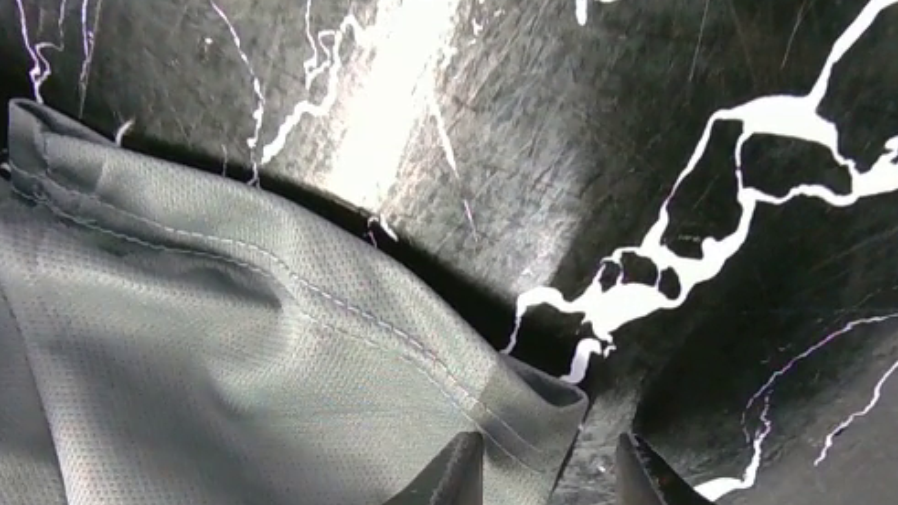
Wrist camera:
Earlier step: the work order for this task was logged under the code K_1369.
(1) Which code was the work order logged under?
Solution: The work order was logged under the code K_1369.
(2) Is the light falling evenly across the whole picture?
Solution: No, a bright streak of glare shows on the dark surface near the top.
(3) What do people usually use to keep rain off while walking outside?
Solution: An umbrella
(4) How far forward, along the gripper's axis, is the shirt seen at 236,401 from the tips of the jaws (centimeters)? Reply in plain English.
Solution: The shirt seen at 236,401 is 1.4 centimetres ahead.
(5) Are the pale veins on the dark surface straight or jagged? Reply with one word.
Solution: Jagged
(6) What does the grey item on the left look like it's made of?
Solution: Woven or knitted fabric
(7) Relative to the hand, does the shirt seen at 236,401 fall on the left or right? Reply in plain English.
Solution: Pretty sure it's left.
